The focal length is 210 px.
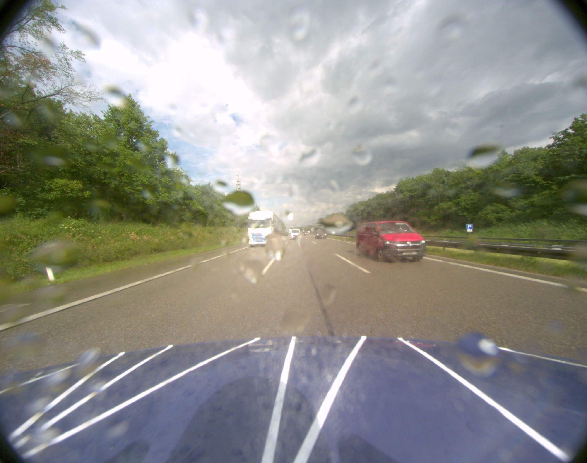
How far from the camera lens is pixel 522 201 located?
3396 centimetres

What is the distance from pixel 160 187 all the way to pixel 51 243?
1238cm

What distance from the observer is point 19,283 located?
8.17m

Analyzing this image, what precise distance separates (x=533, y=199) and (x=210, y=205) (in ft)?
165

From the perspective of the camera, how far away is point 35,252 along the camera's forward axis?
965 cm

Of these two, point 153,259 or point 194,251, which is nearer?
point 153,259

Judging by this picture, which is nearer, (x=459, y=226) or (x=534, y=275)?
(x=534, y=275)

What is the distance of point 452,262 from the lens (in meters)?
9.52

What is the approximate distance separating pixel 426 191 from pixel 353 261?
6055 centimetres

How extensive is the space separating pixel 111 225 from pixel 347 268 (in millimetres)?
17649

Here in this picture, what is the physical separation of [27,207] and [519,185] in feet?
195

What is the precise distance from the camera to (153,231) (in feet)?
63.6

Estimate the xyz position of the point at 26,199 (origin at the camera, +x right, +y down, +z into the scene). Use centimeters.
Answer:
(-1885, -245, 1449)

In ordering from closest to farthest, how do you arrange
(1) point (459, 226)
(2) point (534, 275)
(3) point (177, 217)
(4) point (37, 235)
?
(2) point (534, 275), (4) point (37, 235), (3) point (177, 217), (1) point (459, 226)

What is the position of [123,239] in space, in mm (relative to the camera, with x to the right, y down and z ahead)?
(-12463, 398, 15054)

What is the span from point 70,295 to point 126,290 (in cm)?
143

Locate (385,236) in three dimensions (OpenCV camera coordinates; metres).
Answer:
(4.57, 0.13, 10.37)

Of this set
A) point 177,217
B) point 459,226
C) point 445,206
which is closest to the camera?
point 177,217

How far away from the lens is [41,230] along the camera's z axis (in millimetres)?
11033

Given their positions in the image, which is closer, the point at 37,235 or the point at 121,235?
the point at 37,235

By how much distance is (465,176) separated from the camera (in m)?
45.8

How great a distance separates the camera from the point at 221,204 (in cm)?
4870

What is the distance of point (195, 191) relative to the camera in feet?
110
